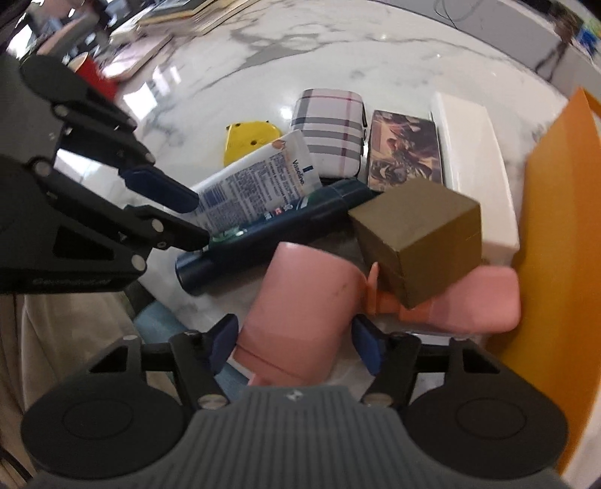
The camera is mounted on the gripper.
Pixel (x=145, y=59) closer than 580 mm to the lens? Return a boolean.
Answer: True
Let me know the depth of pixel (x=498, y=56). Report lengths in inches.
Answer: That's 10.7 in.
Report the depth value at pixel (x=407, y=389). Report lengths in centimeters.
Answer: Approximately 6.2 cm.
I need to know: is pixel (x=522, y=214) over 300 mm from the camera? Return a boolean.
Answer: False
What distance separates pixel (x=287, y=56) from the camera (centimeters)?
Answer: 28.4 cm.
